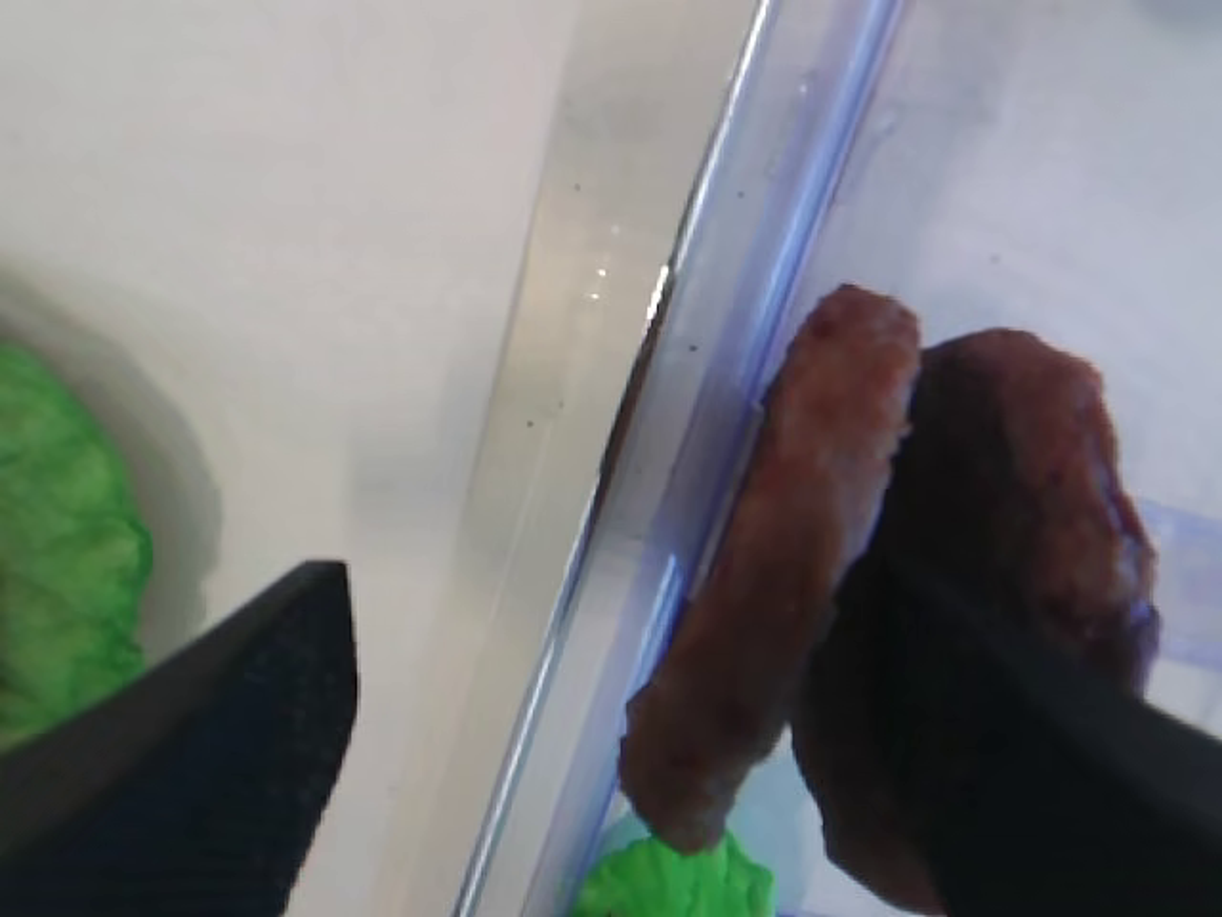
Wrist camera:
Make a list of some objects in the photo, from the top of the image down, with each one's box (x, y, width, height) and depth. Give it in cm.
- clear plastic container: [479, 0, 743, 917]; 19.0 cm
- brown sausage: [619, 287, 301, 565]; 11.2 cm
- brown sausage: [792, 331, 367, 582]; 12.5 cm
- green lettuce: [0, 344, 151, 409]; 17.3 cm

